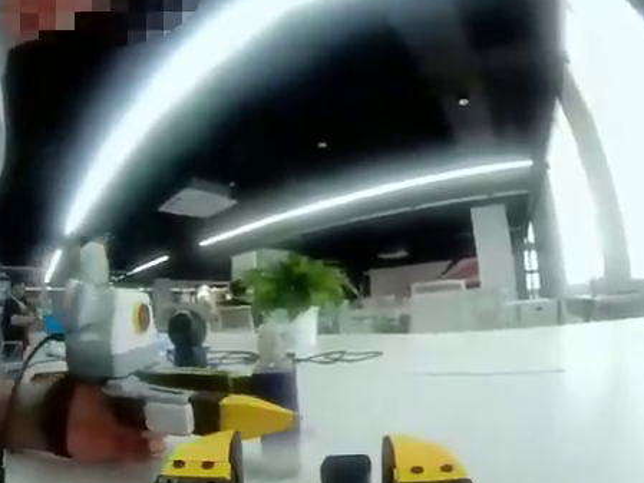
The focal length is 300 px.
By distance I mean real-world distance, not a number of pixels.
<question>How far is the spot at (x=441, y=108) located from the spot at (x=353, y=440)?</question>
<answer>10 ft.</answer>
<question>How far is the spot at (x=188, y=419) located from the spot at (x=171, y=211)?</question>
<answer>15 ft.</answer>
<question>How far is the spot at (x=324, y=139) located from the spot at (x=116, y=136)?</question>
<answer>7 ft.</answer>
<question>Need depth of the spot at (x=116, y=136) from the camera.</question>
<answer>8 ft.</answer>
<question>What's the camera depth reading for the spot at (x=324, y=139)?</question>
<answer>11 ft.</answer>
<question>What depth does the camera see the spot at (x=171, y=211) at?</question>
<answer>14 ft.</answer>
